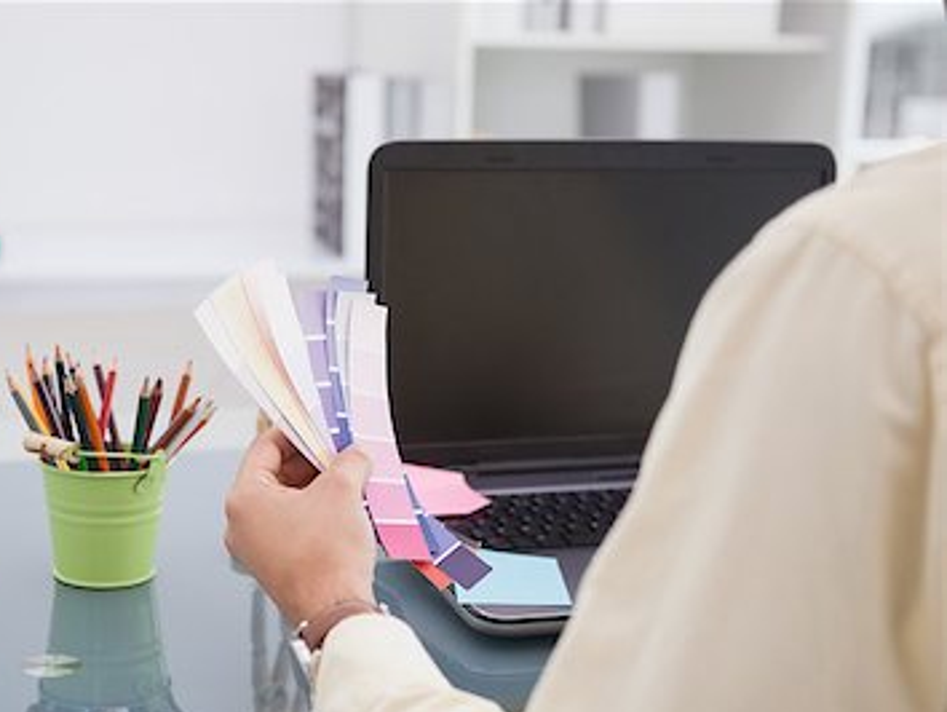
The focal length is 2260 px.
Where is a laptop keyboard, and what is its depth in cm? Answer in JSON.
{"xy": [544, 520], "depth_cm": 170.5}
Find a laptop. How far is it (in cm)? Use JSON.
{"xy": [555, 314], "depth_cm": 181.0}
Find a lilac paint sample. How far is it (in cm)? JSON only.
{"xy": [338, 357], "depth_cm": 153.6}
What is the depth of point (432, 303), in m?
1.77
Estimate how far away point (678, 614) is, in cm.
105.0
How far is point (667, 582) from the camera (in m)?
1.06
